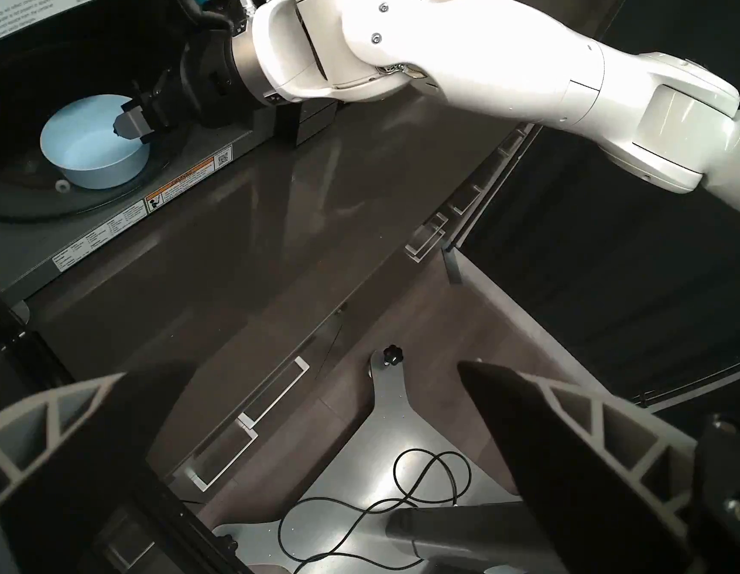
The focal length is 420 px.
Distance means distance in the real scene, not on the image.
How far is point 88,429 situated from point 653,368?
157.5cm

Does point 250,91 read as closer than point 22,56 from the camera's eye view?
Yes

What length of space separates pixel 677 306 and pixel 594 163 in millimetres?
465

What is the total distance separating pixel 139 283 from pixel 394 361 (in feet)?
3.005

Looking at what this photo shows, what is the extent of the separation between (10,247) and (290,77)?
1.105 ft

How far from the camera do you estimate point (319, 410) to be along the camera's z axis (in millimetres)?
1251

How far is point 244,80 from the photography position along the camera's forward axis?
11.81 inches

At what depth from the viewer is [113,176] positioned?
1.310 feet

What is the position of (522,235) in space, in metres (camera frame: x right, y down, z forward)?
(0.494, -0.163, 1.350)

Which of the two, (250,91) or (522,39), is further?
(250,91)

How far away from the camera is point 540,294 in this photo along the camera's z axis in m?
1.454

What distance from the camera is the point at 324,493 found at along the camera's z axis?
1.088 metres

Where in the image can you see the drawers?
(275,398)

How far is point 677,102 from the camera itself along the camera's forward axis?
25.5cm

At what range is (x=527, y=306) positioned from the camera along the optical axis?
1536mm

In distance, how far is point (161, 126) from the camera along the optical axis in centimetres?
33.9

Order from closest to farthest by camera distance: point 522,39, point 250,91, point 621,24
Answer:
point 522,39 < point 250,91 < point 621,24

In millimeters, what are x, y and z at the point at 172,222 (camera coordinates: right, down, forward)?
(-237, -76, 474)
